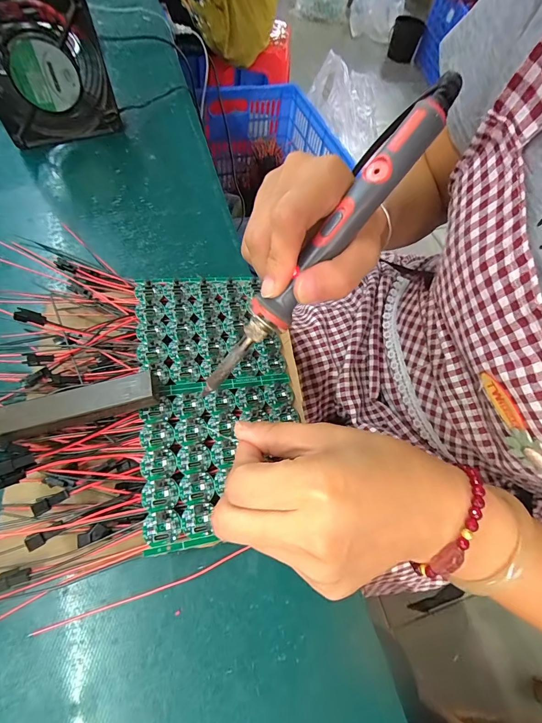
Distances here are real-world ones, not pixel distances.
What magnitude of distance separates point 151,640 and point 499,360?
10.43 inches

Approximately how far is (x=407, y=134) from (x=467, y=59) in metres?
0.179

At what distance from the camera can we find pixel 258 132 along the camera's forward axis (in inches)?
49.44

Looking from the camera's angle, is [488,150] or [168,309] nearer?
[488,150]

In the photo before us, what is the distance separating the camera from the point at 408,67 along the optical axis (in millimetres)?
2102

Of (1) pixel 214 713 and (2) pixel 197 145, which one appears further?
(2) pixel 197 145

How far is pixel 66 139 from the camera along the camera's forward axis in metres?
0.407

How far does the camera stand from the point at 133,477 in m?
0.220

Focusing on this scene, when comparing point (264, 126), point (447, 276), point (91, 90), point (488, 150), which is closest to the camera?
point (488, 150)

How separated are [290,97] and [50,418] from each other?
1.346m

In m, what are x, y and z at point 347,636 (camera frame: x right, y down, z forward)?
(0.045, 0.160, 0.200)

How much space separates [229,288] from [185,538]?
0.192 m

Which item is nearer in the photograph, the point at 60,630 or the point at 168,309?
the point at 60,630

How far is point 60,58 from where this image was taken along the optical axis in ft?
1.137

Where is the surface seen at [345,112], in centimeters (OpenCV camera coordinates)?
(24.8, -83.3, 114.9)

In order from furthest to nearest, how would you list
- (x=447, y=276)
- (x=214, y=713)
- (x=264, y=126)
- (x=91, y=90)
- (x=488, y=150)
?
(x=264, y=126)
(x=91, y=90)
(x=447, y=276)
(x=488, y=150)
(x=214, y=713)

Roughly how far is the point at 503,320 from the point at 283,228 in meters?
0.141

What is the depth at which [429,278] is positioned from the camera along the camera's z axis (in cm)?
37.2

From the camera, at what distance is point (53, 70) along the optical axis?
35.0 cm

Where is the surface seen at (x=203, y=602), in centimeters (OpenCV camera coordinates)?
(-4.0, 14.3, 20.4)

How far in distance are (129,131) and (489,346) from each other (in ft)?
1.516

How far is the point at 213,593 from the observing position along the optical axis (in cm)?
20.7

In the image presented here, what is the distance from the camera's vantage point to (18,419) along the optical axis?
0.214 metres
